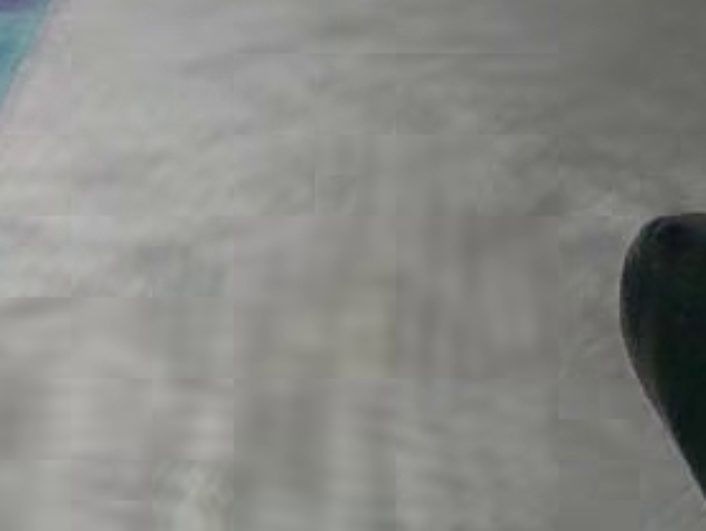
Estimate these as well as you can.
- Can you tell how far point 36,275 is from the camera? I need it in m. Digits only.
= 0.635
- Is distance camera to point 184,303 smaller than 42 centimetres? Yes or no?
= No
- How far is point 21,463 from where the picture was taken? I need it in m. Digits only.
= 0.528
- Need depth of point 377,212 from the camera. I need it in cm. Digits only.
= 75.9
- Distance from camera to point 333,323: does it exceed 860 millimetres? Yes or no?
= No
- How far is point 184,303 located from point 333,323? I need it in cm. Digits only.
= 9.5
